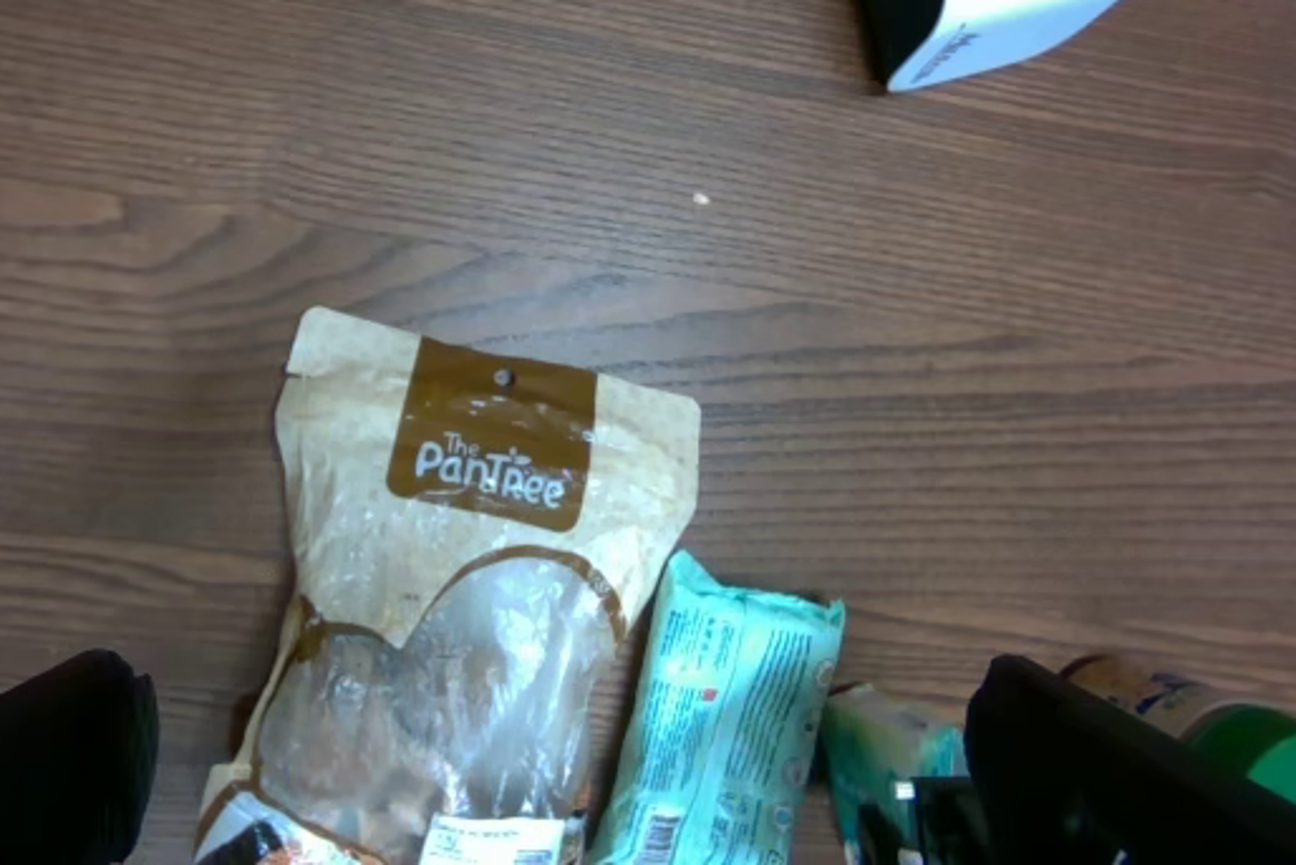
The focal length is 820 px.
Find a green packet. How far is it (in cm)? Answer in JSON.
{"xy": [742, 651], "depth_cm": 30.4}
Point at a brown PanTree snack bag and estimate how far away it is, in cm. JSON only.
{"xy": [490, 472], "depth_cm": 28.6}
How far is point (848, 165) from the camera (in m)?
0.34
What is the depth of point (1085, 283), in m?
0.36
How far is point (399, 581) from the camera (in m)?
0.28
